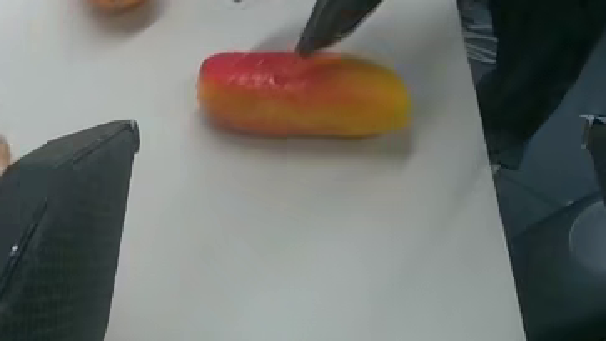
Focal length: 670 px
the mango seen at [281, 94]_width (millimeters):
41
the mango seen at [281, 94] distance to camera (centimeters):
34.0
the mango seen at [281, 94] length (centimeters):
11.0
